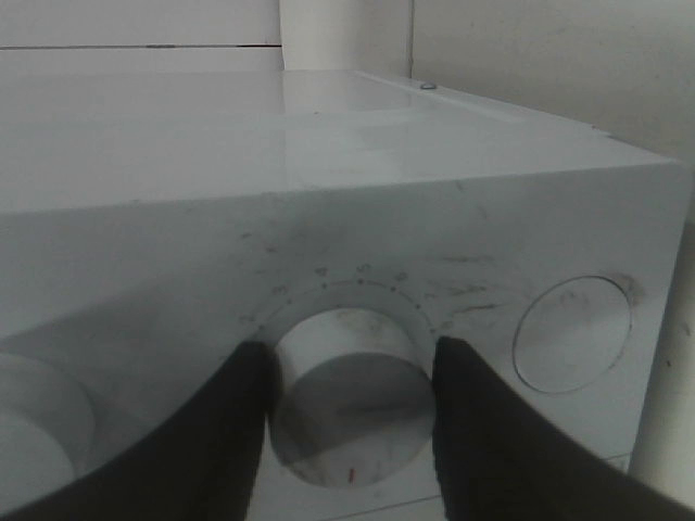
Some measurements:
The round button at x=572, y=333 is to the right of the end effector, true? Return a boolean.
True
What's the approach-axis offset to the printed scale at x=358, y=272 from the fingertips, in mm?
11 millimetres
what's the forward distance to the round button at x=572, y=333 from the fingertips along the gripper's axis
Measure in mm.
24 millimetres
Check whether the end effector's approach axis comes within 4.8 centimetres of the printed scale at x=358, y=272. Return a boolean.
True
